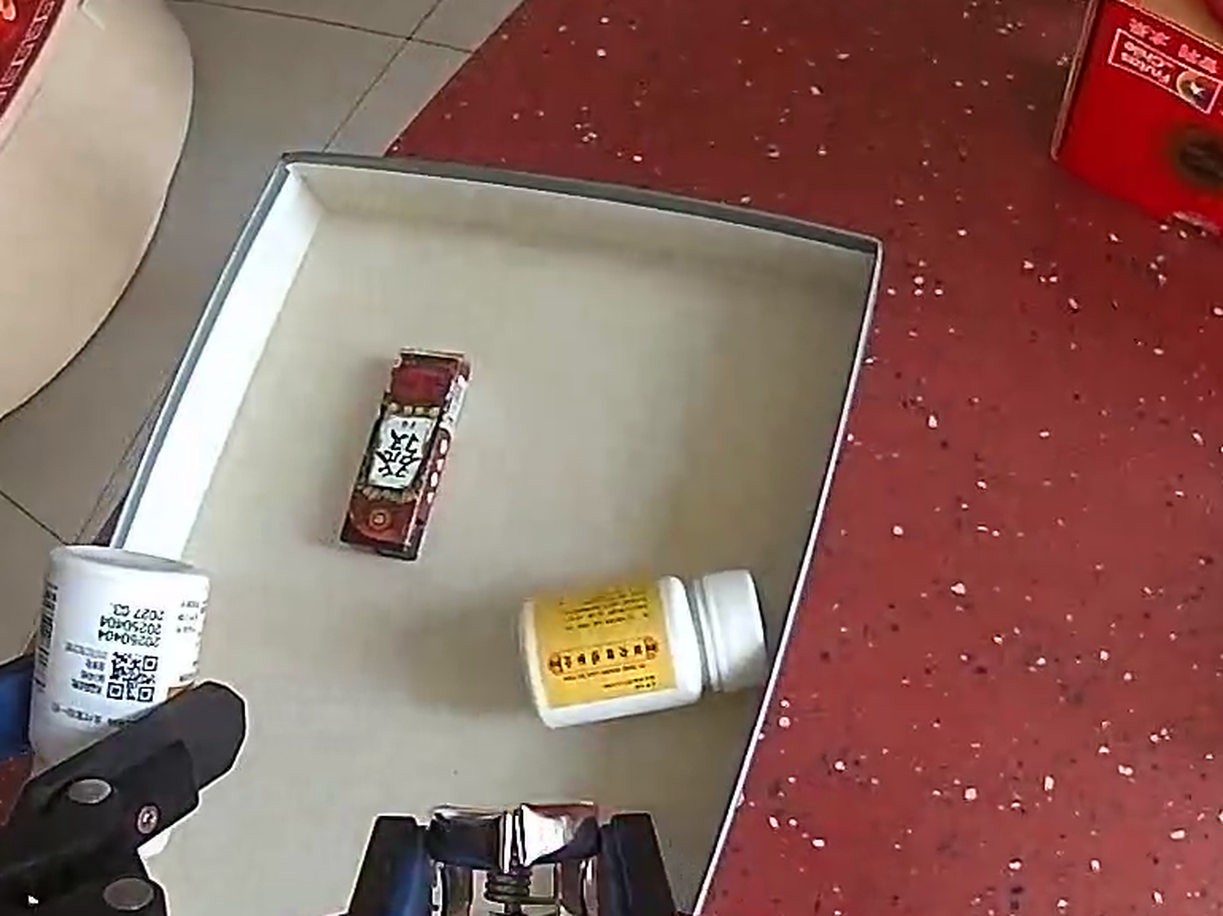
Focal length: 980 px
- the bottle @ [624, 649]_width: 3.3 centimetres.
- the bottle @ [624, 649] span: 6.2 centimetres.
